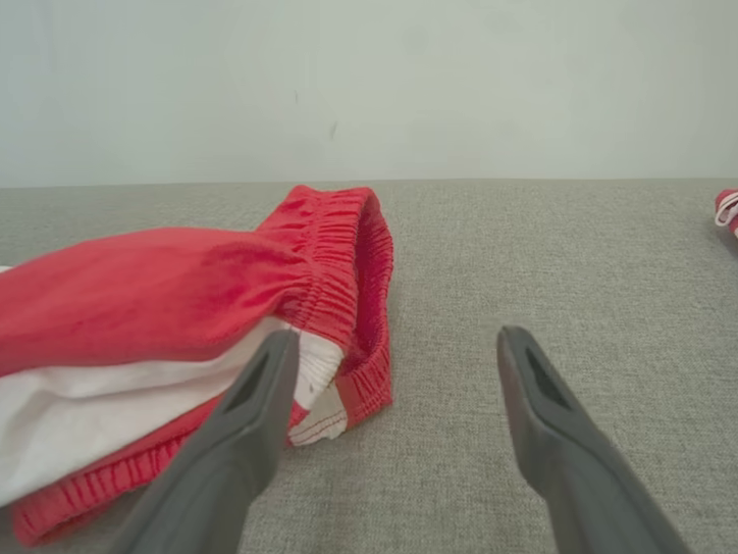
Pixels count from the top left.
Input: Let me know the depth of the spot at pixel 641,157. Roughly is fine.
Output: Approximately 521 millimetres.
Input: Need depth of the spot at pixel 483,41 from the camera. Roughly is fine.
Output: Close to 502 millimetres.
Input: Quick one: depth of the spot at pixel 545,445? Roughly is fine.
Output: 77 millimetres from the camera.
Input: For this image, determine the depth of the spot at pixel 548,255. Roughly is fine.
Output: 273 millimetres.
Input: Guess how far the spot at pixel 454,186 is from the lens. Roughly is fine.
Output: Approximately 383 millimetres.
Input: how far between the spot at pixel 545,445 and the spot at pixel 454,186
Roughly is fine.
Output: ~322 millimetres
